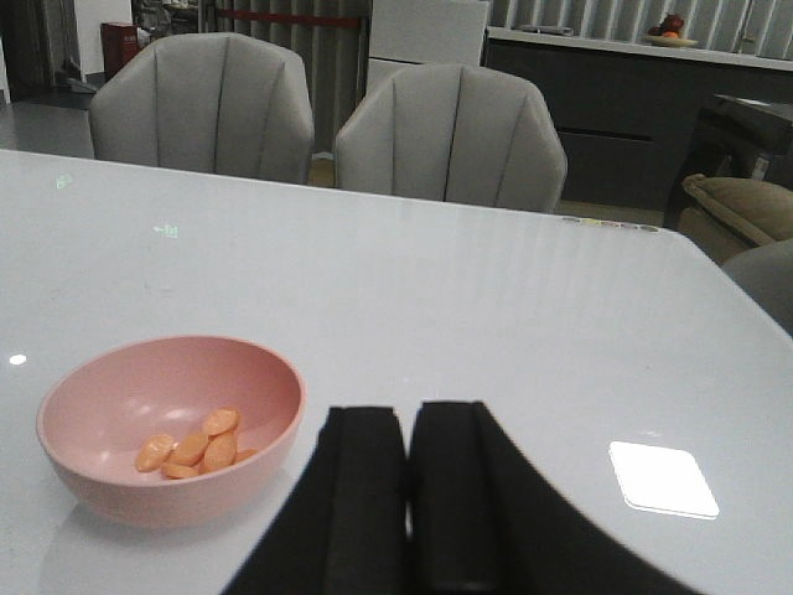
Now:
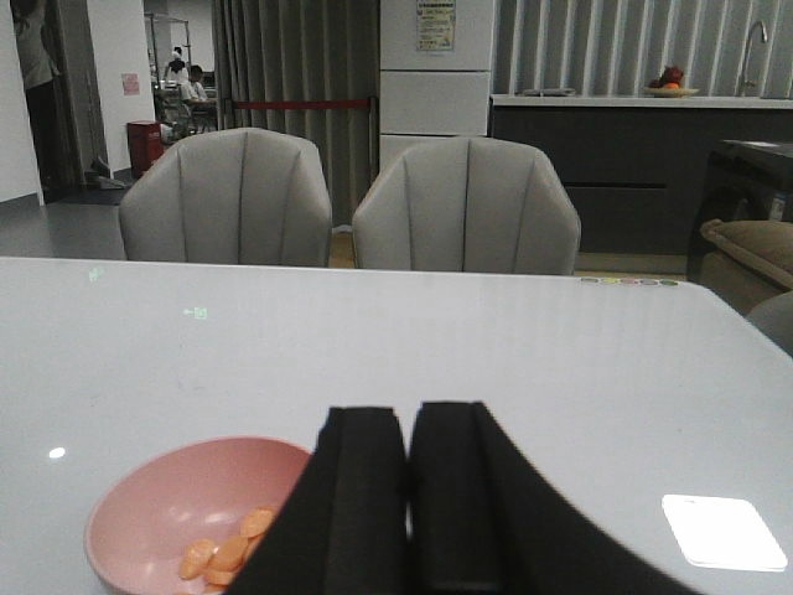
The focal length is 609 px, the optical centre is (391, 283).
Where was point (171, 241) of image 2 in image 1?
[143, 145]
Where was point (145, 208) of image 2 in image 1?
[117, 109]
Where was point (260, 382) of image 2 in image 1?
[230, 290]
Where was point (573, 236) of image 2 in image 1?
[558, 175]
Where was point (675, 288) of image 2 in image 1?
[656, 234]
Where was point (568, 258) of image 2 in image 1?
[550, 197]
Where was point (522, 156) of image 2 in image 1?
[515, 89]
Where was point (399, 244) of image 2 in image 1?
[381, 168]
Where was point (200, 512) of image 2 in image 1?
[160, 407]
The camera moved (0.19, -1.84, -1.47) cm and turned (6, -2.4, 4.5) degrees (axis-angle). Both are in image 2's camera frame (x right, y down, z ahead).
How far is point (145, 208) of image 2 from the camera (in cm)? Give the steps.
In image 1: (117, 109)
Lens distortion: small
Corrected for the turn = (117, 109) rotated by (-6, 2.4, -4.5) degrees = (143, 199)
Parallax in y = 199 - 208 = -9 px, too small to triangulate
Estimated depth ≈ 140.6 cm
